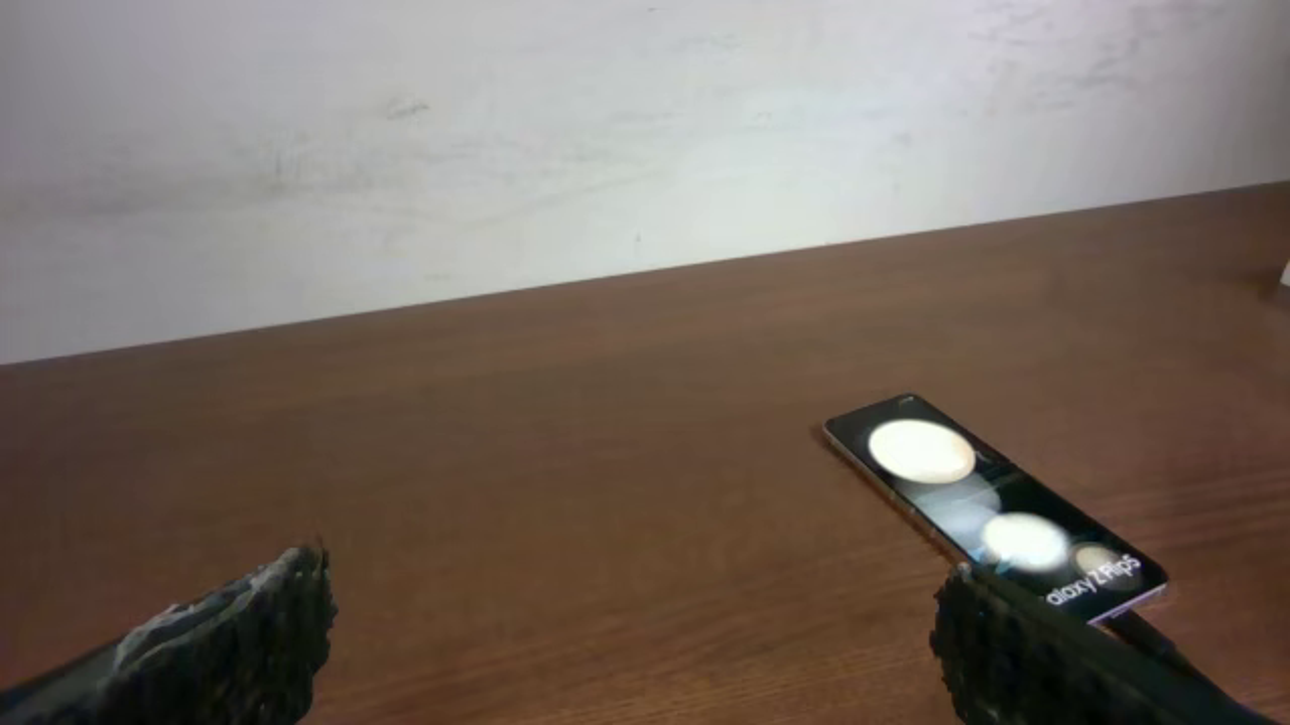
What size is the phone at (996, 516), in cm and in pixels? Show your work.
Real size ≈ 16.5 cm
Endpoints: (850, 413), (1125, 607)
Apparent size = √((1125 − 850)² + (607 − 413)²) = 337 px
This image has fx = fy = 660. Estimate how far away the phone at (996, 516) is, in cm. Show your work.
Distance from the camera = focal length × real size ÷ apparent size = 660 × 16.5 ÷ 337 = 32.3 cm
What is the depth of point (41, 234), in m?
0.515
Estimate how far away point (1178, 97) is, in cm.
65.3
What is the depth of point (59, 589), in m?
0.333
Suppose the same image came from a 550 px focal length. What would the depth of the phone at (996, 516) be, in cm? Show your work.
Distance from the camera = focal length × real size ÷ apparent size = 550 × 16.5 ÷ 337 = 26.9 cm
